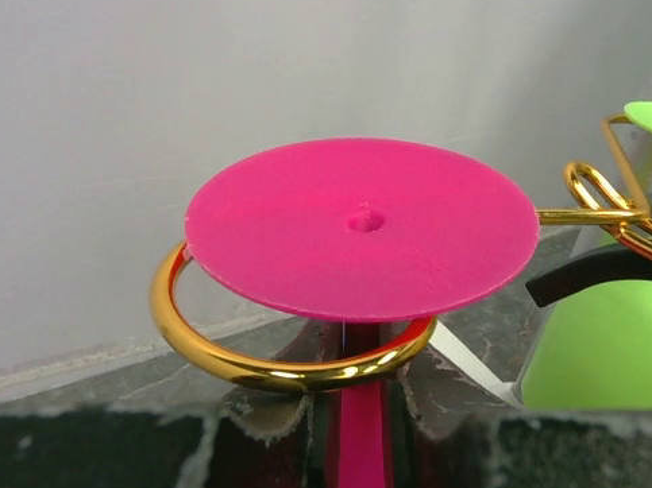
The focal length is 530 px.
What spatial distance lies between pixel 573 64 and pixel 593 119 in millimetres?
94

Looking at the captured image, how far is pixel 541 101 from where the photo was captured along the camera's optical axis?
50.4cm

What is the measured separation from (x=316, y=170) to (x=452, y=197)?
0.035m

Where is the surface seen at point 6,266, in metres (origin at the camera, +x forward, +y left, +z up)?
(0.371, 0.214, -0.015)

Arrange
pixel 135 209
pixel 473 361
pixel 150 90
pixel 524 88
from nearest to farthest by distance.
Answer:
1. pixel 150 90
2. pixel 135 209
3. pixel 473 361
4. pixel 524 88

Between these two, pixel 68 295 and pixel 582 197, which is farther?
pixel 68 295

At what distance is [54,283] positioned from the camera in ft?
1.284

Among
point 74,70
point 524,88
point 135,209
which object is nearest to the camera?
point 74,70

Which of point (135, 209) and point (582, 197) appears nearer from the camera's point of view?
point (582, 197)

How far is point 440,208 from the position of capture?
0.115 meters

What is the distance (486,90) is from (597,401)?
1.000ft

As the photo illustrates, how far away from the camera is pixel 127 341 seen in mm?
445

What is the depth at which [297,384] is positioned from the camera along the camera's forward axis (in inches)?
3.28

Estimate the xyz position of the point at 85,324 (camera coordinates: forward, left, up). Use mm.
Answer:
(420, 184, -62)

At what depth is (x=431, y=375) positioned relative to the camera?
8.8 centimetres

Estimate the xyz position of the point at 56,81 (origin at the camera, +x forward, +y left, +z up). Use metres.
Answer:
(0.320, 0.158, 0.096)

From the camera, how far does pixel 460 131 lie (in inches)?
18.68

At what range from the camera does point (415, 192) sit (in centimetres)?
12.2

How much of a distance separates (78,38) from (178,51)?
5.6 centimetres

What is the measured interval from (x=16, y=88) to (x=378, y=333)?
30.0 centimetres

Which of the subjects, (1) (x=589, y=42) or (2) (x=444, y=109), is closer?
(2) (x=444, y=109)

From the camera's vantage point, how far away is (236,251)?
10.2 cm

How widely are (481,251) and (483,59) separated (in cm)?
39.0
